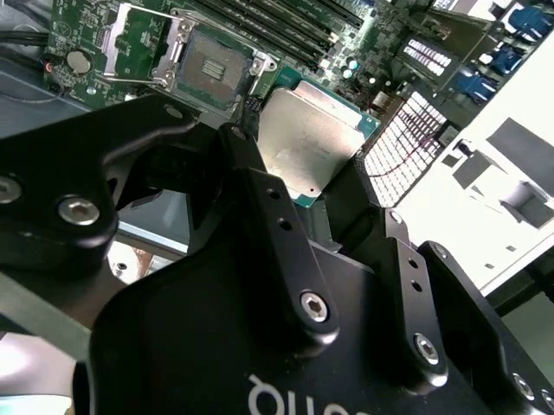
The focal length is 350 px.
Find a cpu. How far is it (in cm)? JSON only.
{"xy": [311, 137], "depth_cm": 14.6}
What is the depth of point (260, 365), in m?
0.062
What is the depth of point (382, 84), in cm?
32.7
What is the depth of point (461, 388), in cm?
8.1
